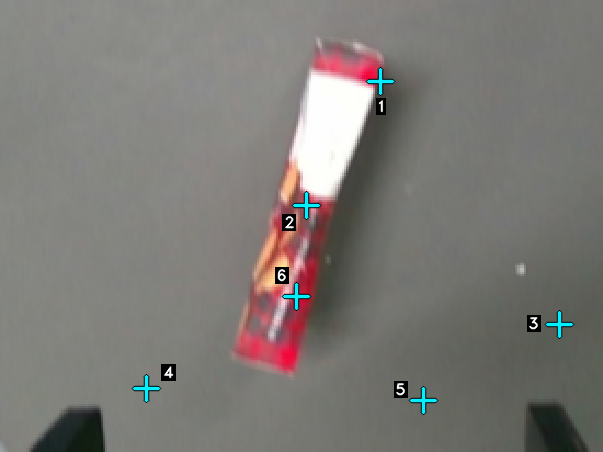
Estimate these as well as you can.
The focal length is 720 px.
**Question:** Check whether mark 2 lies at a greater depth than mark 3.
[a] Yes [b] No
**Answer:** [b]

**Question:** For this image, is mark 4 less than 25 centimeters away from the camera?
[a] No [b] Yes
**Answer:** [a]

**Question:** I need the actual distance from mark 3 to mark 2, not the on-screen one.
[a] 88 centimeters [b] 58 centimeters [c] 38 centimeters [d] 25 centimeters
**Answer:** [d]

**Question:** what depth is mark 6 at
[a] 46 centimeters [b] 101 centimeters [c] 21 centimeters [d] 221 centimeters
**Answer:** [a]

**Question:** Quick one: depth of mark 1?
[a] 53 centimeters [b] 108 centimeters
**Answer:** [a]

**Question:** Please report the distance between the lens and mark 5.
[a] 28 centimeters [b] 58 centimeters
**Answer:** [b]

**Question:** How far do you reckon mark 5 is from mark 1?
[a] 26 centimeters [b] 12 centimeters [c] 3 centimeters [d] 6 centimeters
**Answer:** [a]

